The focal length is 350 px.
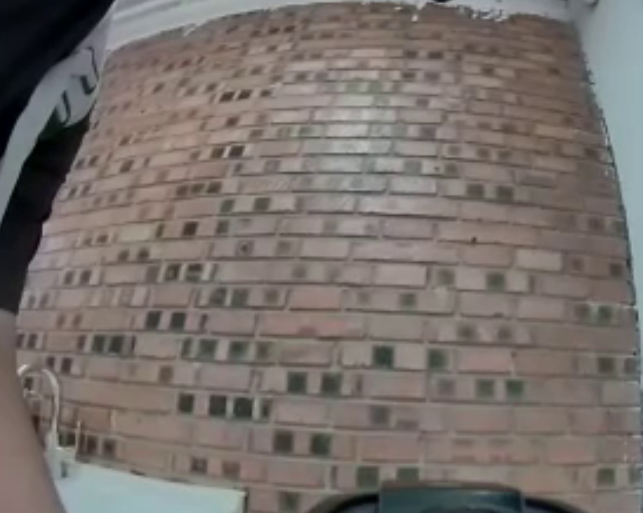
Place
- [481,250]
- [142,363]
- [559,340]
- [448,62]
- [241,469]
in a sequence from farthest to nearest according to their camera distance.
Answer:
[448,62]
[142,363]
[481,250]
[241,469]
[559,340]

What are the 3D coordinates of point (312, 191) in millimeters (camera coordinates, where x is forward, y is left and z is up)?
(929, 25, 157)

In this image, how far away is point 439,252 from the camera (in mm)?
764

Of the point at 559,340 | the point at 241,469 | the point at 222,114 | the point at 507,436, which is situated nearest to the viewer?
the point at 507,436

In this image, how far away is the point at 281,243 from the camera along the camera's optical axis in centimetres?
88.1

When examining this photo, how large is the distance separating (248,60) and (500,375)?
4.239ft

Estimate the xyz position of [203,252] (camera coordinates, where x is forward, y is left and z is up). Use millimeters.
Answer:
(935, 286, 14)

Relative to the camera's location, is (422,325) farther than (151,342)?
No

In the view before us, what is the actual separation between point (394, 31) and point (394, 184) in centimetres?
68.7

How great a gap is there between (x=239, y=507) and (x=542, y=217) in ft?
2.997

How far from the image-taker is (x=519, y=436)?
0.541 m

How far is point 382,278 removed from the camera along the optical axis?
77.1 cm

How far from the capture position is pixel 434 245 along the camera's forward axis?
77.5cm

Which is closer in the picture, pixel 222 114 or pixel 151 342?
pixel 151 342

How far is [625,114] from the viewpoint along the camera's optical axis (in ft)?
2.359

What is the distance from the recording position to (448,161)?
877 millimetres

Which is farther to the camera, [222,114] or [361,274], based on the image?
[222,114]

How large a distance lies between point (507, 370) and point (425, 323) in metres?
0.196

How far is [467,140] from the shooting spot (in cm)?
89.8

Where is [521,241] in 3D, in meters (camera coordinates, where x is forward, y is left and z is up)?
(0.728, -0.436, 0.053)

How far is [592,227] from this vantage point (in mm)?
699

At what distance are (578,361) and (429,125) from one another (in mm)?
713

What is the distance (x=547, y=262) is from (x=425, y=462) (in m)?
0.513
